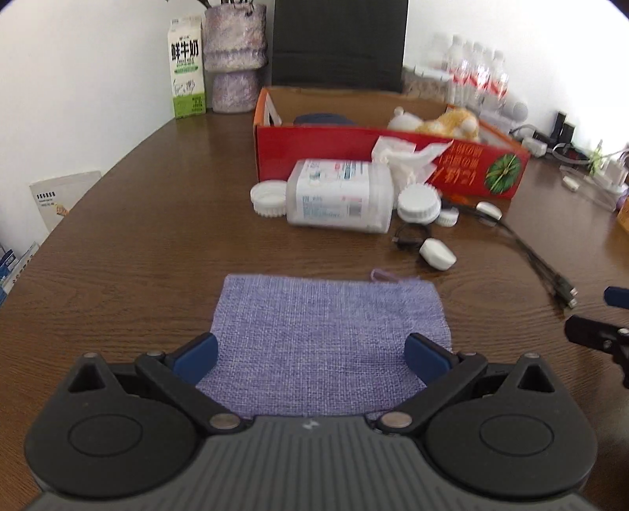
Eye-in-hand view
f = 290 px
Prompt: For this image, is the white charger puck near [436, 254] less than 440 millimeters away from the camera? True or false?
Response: True.

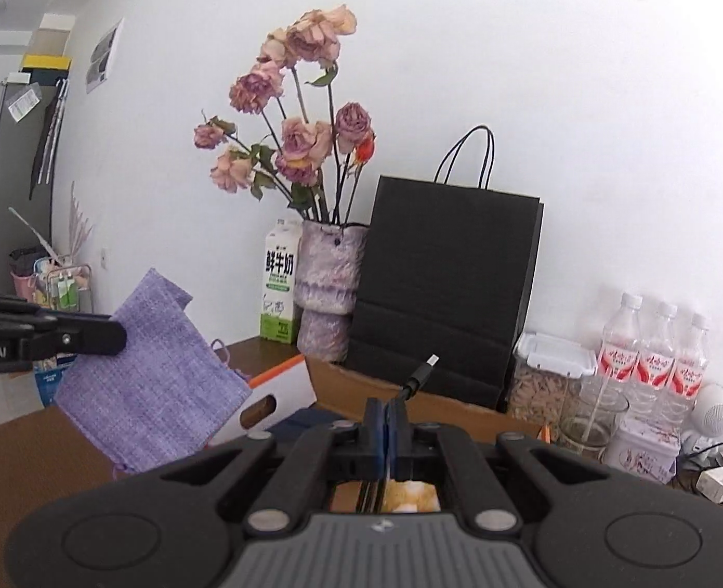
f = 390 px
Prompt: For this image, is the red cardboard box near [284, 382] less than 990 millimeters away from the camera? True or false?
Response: True.

